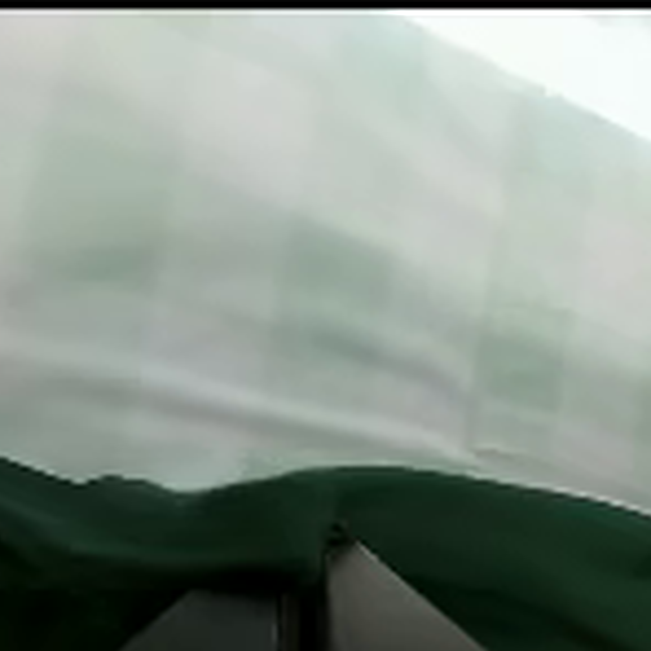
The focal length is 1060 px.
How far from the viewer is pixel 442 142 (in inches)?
14.18

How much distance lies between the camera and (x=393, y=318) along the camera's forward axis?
0.343 m

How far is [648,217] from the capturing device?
0.405 m

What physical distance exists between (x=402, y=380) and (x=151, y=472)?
90mm

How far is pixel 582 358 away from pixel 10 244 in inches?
8.04

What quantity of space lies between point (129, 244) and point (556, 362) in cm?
16.0

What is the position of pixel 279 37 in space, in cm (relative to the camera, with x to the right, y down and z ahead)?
(-1.4, -8.9, 33.4)

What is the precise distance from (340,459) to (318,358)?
0.032m

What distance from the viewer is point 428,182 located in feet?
1.167

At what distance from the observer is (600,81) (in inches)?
15.73

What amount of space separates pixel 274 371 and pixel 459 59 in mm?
131

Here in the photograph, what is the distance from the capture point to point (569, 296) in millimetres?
381

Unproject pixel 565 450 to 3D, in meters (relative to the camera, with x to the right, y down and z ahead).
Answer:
(0.085, 0.044, 0.372)

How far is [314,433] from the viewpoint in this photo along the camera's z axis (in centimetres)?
32.4

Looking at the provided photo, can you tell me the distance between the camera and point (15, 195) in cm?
28.7

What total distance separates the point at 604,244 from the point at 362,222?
104 millimetres

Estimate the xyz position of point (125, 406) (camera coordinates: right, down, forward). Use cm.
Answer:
(-5.6, 2.3, 29.5)

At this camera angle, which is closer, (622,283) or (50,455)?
(50,455)

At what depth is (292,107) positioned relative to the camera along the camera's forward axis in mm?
333
